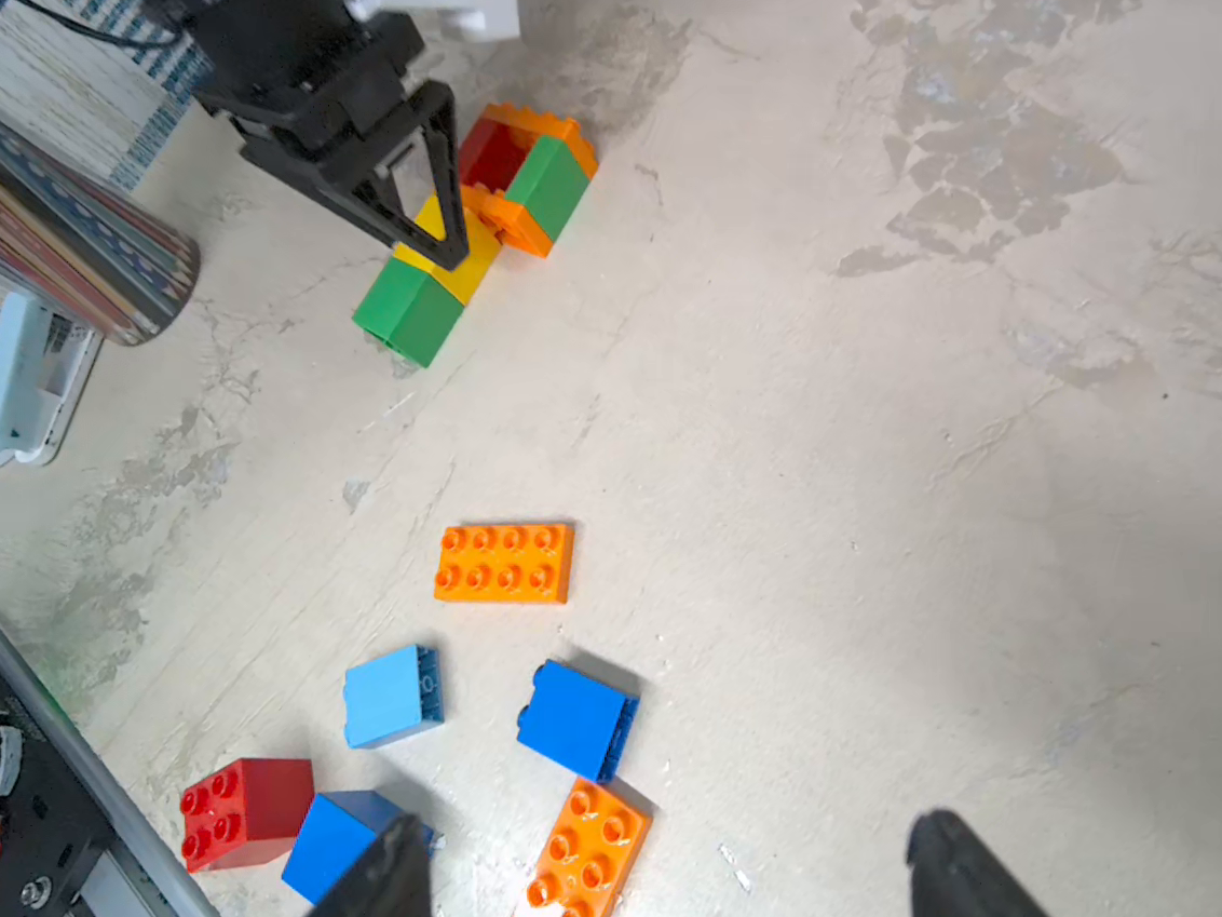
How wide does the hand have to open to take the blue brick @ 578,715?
4.2 centimeters
